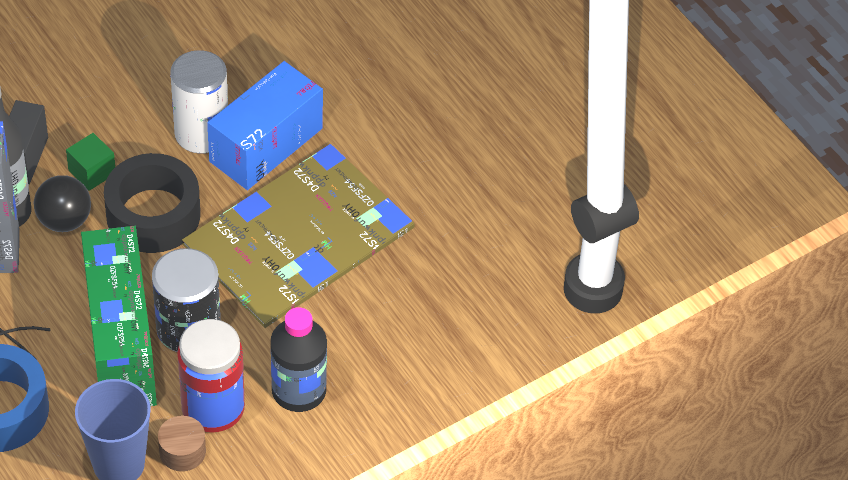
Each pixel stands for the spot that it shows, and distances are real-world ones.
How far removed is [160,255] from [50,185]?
152 millimetres

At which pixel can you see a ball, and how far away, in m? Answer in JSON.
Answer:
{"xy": [62, 203], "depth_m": 2.989}

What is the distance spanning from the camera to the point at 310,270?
3.007m

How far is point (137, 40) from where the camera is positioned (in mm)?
3219

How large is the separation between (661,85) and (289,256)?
0.534 m

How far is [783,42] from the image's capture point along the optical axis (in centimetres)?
415.1

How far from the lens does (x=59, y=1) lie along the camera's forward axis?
3.253 m

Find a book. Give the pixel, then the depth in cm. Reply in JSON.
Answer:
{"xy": [299, 234], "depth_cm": 303.8}

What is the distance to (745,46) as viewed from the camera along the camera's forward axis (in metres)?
4.143

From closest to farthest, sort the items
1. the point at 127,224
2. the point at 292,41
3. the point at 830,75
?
1. the point at 127,224
2. the point at 292,41
3. the point at 830,75

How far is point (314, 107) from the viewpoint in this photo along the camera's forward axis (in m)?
3.095

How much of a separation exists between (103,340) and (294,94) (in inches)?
16.82

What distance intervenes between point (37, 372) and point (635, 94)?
83.4 centimetres

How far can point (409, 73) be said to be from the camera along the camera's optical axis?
3203 millimetres

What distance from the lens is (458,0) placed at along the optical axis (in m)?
3.277

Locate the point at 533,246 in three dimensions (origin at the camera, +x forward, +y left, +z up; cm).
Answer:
(305.1, -13.0, -0.8)

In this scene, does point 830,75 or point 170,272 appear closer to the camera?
point 170,272

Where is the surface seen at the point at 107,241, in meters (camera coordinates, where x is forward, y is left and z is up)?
(2.904, 0.357, -0.002)

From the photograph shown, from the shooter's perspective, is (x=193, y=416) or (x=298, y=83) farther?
(x=298, y=83)
